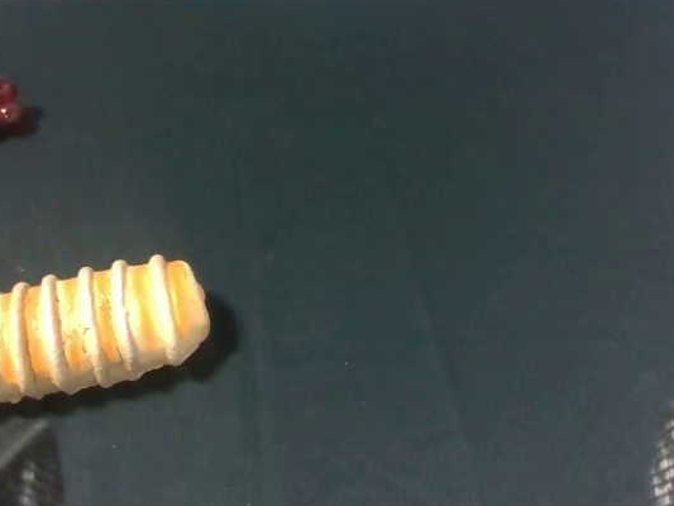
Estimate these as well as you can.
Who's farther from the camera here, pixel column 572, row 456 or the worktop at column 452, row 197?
the worktop at column 452, row 197
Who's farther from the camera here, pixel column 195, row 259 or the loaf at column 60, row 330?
pixel column 195, row 259
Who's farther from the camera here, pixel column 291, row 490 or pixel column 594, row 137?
pixel column 594, row 137
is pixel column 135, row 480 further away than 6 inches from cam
yep
